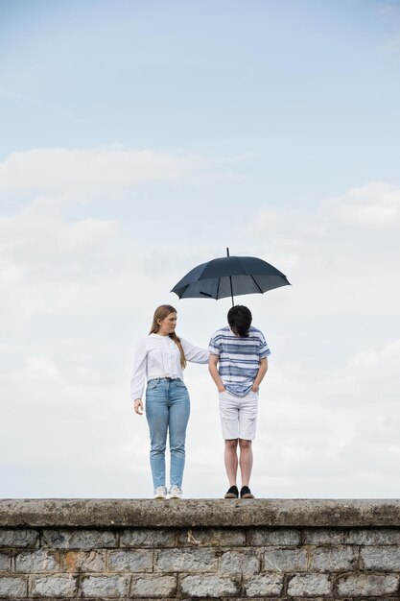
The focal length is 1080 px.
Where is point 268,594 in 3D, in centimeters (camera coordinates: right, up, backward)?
(58, -250, -919)

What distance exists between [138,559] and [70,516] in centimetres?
68

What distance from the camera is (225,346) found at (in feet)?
33.4

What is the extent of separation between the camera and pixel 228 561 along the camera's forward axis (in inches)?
361

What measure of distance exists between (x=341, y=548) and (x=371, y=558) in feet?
0.94

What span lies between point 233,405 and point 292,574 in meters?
1.65

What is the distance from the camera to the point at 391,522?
366 inches

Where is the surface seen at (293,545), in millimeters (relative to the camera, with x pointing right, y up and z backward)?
(797, -2099, -9258)

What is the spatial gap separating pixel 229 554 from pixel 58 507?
1.51 m

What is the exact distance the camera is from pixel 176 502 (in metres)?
9.16

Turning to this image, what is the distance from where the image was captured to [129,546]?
9172 mm

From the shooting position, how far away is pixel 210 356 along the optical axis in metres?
10.2

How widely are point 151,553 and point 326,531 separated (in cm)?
152

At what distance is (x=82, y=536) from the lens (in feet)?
30.1

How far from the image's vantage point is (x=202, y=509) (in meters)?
9.12

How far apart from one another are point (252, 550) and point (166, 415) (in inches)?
61.6

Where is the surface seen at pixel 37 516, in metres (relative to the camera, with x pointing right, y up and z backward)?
(-1.37, -1.83, -9.12)

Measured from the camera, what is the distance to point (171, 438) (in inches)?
396
